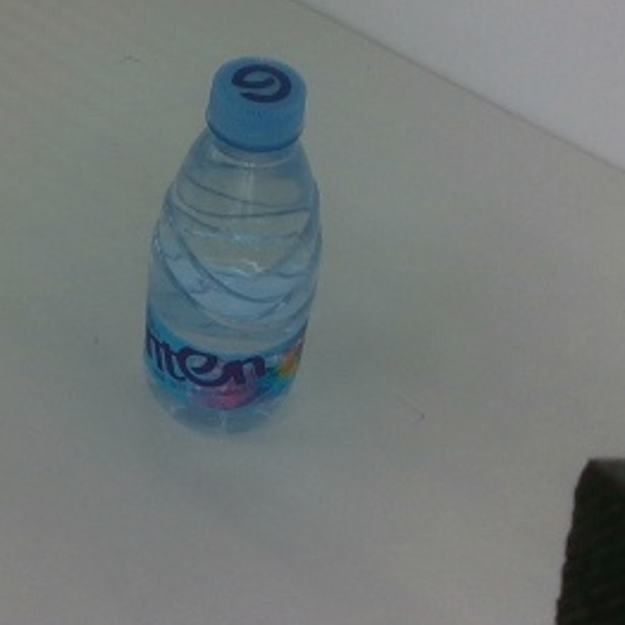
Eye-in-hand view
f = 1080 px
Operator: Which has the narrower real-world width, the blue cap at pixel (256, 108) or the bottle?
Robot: blue cap
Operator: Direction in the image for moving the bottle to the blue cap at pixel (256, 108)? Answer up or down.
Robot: up
